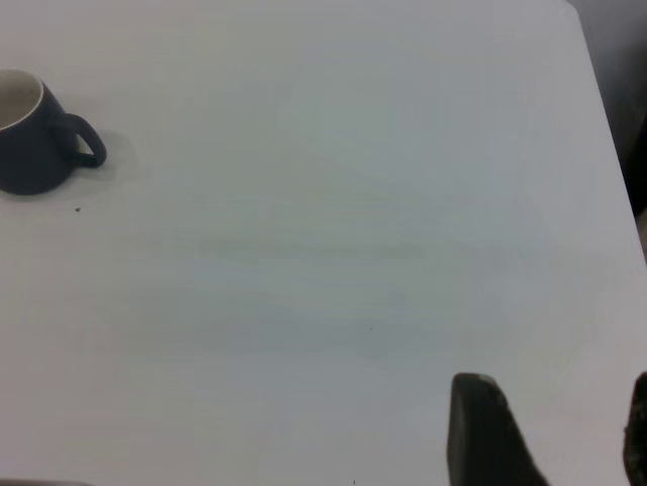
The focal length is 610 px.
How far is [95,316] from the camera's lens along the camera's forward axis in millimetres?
516

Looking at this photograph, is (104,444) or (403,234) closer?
(104,444)

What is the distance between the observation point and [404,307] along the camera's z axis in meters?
0.517

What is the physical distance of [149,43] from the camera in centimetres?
69.3

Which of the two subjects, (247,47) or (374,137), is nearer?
(374,137)

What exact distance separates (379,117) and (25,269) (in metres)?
0.363

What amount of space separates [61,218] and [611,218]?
501 mm

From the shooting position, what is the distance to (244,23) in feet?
2.324

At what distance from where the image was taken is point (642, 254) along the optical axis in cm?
54.1

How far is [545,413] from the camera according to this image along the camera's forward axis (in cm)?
46.9

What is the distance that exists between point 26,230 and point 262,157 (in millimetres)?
226

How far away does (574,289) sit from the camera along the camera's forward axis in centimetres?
52.4

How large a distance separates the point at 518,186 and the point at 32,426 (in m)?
0.461

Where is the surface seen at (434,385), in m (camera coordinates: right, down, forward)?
(0.091, 0.107, 0.481)

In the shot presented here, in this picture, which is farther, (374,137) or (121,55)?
(121,55)

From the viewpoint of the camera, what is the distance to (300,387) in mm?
481

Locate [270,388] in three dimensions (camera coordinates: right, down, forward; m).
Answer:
(-0.037, 0.109, 0.481)

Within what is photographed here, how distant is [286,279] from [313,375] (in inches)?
3.51

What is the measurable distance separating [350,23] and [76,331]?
44.7 centimetres

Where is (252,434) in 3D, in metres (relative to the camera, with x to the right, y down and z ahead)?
(-0.049, 0.140, 0.463)

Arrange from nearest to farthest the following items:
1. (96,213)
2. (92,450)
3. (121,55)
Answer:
(92,450) → (96,213) → (121,55)

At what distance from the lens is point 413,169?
594 millimetres

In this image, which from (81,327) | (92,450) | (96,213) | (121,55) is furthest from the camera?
(121,55)
